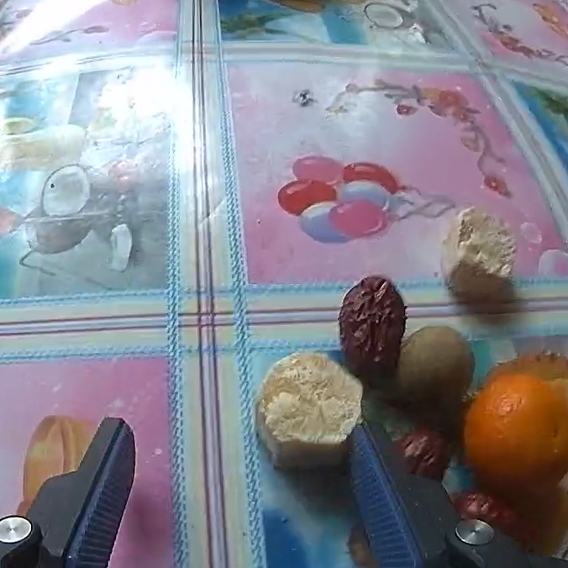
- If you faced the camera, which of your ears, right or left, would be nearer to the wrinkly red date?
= left
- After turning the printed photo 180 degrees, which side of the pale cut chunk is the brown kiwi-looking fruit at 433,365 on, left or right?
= left
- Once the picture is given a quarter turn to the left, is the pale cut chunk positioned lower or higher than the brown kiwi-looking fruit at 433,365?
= lower
